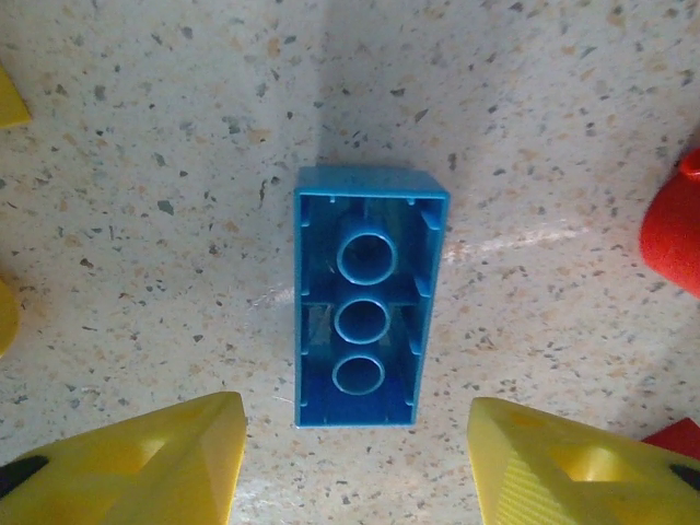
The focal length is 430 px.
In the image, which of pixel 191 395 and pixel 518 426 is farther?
pixel 191 395

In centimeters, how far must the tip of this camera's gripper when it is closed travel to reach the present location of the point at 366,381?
1.6

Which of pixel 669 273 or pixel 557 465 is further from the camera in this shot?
pixel 669 273

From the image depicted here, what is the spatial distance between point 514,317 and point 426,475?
0.235ft

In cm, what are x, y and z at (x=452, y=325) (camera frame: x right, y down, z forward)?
(3.1, 1.9, 12.9)

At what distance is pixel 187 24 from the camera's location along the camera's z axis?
9.0 cm

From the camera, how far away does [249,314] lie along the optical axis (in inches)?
4.81

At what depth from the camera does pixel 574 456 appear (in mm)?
69

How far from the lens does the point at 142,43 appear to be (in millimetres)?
91

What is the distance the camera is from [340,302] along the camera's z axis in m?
0.097

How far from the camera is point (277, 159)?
0.340ft

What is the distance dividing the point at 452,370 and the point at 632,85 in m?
0.092

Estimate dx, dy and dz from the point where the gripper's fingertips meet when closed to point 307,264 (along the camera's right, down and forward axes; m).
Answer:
(-0.011, -0.034, 0.007)

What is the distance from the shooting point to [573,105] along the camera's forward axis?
10.3 cm

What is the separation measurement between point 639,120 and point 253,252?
0.104 metres

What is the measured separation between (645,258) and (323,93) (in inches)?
4.01

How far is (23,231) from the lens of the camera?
10.7 centimetres

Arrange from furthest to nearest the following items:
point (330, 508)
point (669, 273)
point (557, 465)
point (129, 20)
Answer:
1. point (330, 508)
2. point (669, 273)
3. point (129, 20)
4. point (557, 465)

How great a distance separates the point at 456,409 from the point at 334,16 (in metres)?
0.122

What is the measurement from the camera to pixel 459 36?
0.311ft

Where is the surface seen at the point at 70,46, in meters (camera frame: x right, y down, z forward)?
(-0.060, -0.046, 0.091)

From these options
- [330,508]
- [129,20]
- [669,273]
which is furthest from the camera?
[330,508]

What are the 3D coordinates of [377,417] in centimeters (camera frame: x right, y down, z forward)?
(0.7, 4.1, 11.1)

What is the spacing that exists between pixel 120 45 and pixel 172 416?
0.078 m

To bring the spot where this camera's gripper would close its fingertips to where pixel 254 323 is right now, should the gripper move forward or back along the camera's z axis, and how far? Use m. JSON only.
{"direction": "forward", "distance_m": 0.030}

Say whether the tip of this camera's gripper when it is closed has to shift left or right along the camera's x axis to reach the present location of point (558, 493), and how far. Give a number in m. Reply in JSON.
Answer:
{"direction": "right", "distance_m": 0.026}

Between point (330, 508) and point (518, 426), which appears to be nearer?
point (518, 426)
